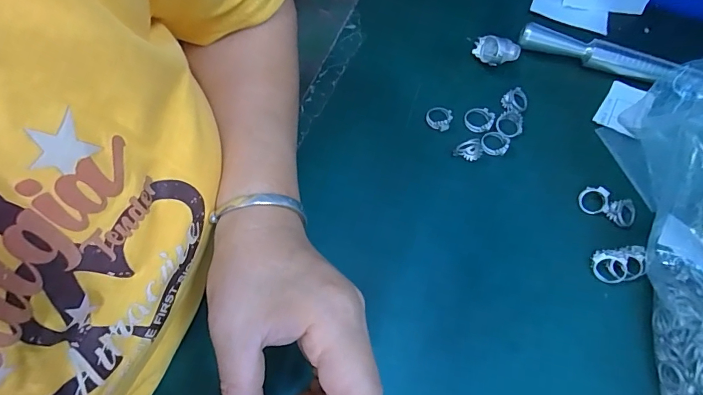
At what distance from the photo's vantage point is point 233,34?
0.769 ft

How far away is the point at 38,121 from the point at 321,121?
225 millimetres

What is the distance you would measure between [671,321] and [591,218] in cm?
8.4

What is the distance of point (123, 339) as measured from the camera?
0.186 meters

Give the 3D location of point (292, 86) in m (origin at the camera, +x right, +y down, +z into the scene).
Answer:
(-0.038, -0.072, 0.254)

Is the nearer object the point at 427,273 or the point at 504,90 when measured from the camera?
the point at 427,273

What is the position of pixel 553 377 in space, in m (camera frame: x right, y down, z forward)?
(0.137, 0.122, 0.265)

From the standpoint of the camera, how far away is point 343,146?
1.083 feet

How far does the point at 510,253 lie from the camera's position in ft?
0.967

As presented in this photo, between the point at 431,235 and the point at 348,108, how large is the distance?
0.431ft

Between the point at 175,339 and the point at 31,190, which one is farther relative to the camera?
the point at 175,339

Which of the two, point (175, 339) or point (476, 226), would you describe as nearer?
point (175, 339)

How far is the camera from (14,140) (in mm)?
124

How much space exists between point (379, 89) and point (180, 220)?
0.724 ft

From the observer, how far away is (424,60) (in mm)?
360

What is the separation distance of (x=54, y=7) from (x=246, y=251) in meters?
0.113

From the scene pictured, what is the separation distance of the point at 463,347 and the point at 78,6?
0.905 ft

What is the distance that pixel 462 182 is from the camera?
1.035ft

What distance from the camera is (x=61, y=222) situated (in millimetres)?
150

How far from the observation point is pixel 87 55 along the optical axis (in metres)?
0.129

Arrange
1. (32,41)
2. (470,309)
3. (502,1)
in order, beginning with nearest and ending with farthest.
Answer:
(32,41) → (470,309) → (502,1)

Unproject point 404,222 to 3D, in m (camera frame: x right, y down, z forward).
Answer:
(0.041, 0.019, 0.305)

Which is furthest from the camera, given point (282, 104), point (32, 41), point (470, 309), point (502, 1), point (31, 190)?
point (502, 1)
